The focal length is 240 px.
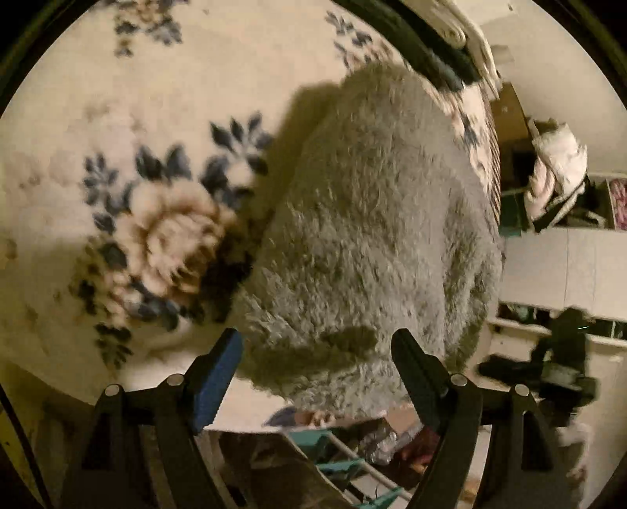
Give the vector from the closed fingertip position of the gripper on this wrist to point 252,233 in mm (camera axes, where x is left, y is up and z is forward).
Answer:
(51, 60, 47)

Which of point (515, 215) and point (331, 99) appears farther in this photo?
point (515, 215)

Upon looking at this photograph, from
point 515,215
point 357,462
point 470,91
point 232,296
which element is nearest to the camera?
point 232,296

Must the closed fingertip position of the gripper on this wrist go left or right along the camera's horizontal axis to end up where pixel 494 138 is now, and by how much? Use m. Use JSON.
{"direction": "right", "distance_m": 0.531}

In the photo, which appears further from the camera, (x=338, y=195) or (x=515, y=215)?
(x=515, y=215)

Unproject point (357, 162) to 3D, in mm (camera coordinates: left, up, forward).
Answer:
(-22, 60, 127)

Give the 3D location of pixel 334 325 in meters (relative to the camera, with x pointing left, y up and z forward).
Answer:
(-0.008, -0.030, 0.122)

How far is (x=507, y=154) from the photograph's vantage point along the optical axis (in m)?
1.451

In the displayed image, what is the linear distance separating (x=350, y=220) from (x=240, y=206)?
0.089 meters

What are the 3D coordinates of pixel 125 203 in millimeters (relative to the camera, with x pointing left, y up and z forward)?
(135, 44, 122)

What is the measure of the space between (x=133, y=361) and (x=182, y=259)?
9.3 centimetres

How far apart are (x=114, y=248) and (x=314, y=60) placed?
0.790 ft

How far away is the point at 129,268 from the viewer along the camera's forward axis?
130mm

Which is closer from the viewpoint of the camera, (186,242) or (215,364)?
(215,364)

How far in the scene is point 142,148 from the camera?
0.391 feet

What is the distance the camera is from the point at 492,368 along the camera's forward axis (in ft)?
0.813

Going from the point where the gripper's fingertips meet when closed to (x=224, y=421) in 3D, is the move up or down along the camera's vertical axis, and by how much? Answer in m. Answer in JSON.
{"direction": "down", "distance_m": 0.111}

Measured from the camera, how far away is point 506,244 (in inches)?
87.27

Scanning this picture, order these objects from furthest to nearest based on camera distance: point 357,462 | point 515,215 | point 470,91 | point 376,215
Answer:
point 515,215, point 357,462, point 470,91, point 376,215

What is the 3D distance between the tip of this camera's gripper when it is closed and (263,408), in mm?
136

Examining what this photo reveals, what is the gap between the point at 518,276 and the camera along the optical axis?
1.969 meters

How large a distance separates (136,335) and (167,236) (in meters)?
0.080

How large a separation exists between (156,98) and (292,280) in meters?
0.170

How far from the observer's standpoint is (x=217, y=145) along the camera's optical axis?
0.487ft

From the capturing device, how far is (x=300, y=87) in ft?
0.556

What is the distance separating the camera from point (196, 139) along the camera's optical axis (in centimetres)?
13.9

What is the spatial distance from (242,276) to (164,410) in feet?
0.436
